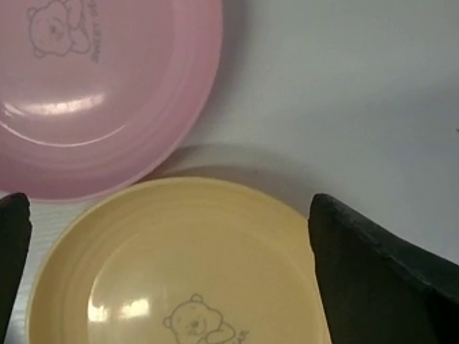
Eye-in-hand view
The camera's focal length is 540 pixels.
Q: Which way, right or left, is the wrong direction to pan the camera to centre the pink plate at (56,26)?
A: right
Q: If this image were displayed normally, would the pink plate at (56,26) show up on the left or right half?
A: left
